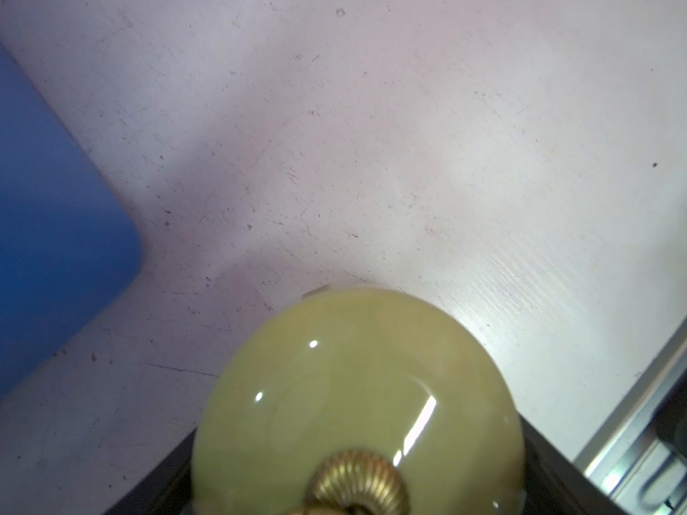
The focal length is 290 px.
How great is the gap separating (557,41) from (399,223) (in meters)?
0.131

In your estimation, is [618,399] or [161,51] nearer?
[618,399]

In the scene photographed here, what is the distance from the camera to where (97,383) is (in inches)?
6.27

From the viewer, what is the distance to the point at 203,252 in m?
0.159

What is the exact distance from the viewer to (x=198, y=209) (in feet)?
0.524

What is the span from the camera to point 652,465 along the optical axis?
14.0 centimetres

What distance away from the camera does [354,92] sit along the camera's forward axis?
15.7 centimetres

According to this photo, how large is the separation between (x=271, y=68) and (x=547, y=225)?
0.171 metres

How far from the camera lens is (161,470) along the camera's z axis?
6.3 cm

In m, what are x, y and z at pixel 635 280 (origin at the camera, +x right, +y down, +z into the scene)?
(0.157, 0.011, 0.145)

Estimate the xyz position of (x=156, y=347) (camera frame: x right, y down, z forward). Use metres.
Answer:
(-0.097, 0.044, 0.158)

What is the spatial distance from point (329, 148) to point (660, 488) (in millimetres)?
238

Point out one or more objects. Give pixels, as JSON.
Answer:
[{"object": "basket", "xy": [14, 222]}, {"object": "yellow-green tea canister", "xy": [348, 383]}]

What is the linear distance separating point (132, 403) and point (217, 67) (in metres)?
0.174

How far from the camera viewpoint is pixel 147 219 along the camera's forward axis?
0.161 meters

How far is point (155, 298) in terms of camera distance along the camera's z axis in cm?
15.9
